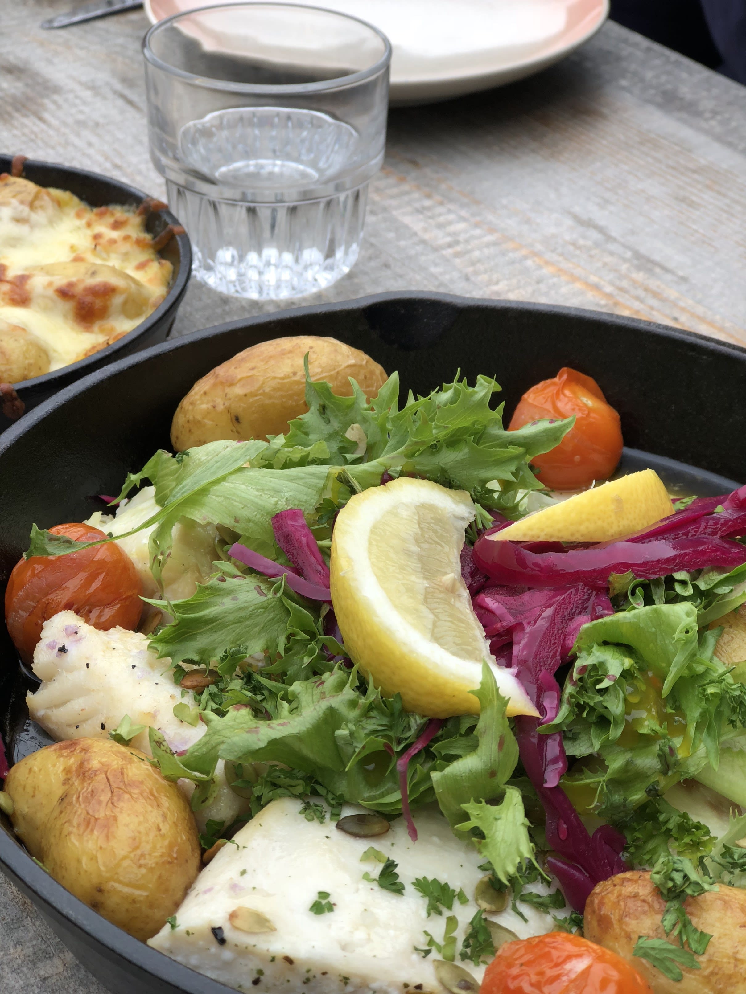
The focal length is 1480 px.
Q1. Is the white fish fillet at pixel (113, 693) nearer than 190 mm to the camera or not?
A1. nope

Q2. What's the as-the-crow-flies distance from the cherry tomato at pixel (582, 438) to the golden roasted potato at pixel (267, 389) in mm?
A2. Around 91 mm, point to point.

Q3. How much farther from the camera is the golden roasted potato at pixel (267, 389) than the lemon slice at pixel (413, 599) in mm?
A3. Approximately 74 mm.

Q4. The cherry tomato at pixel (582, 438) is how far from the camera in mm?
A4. Roughly 421 mm.

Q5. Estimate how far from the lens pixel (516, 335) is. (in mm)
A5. I'd say 441 mm.

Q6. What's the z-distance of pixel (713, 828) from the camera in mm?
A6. The camera is 327 mm from pixel (713, 828).

